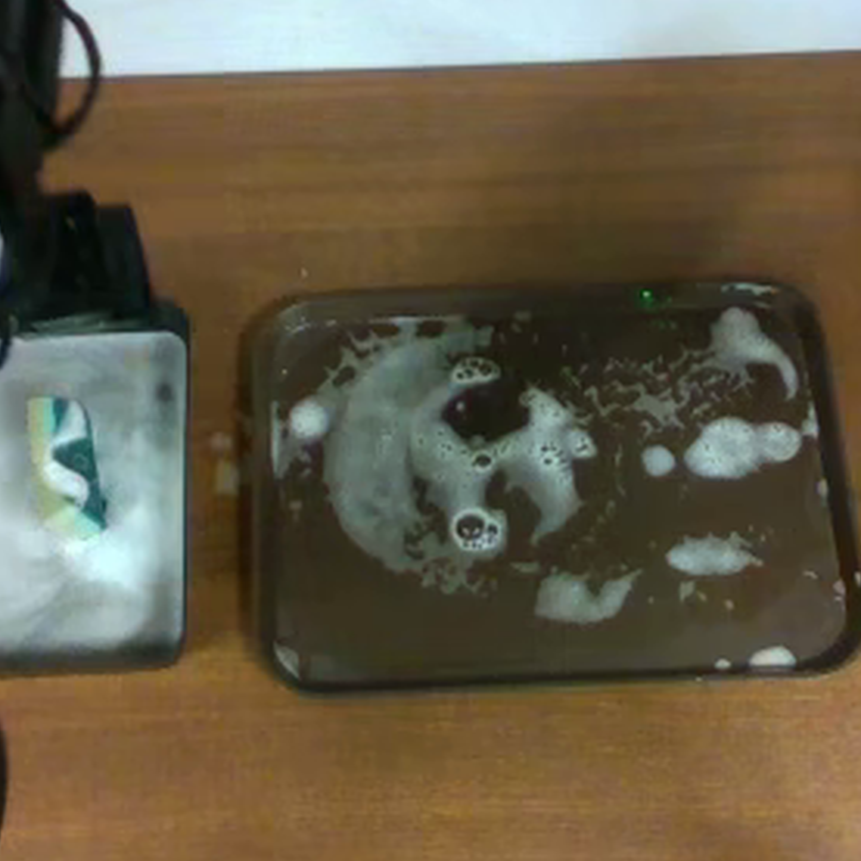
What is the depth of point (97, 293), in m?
0.70
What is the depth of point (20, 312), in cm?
68.2
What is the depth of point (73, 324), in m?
0.70
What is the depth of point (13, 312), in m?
0.68
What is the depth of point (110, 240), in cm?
72.7
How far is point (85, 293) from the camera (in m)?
0.70
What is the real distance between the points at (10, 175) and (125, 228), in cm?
19.8
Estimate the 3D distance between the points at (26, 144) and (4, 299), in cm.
11.7
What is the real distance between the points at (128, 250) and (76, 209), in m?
0.04
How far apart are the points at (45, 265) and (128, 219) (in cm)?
9.2
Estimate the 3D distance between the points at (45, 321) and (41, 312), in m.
0.005
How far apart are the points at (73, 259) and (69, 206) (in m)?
0.03
